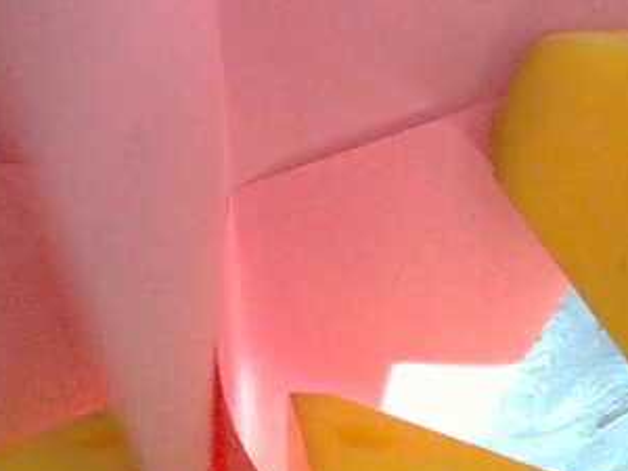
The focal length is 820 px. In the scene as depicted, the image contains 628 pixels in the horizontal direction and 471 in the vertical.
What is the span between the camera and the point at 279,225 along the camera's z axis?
0.102 meters

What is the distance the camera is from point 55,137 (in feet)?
0.259

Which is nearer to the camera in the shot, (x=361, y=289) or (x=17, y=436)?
(x=17, y=436)

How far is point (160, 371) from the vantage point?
88 mm

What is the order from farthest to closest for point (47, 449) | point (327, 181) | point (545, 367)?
point (545, 367) → point (327, 181) → point (47, 449)

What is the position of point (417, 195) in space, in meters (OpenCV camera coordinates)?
(0.013, -0.005, 0.109)

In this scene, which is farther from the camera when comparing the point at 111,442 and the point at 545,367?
the point at 545,367

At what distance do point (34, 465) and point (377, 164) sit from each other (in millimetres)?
54

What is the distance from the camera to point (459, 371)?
13.3 cm

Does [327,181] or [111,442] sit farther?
[327,181]

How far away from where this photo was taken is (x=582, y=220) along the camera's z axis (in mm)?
81

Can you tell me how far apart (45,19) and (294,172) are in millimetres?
37

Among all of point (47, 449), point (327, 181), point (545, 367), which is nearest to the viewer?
point (47, 449)

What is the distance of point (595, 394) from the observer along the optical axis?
0.161 metres

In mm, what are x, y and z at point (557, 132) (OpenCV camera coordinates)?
(24, -10, 84)

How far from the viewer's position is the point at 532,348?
0.458 feet

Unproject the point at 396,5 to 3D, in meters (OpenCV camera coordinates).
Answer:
(0.010, -0.027, 0.095)

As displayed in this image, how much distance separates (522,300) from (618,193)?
0.171ft

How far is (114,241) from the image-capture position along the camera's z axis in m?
0.085

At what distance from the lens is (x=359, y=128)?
0.331 ft

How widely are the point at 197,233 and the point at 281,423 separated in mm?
34

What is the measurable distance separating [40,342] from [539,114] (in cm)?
5.7

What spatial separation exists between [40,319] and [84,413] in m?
0.013
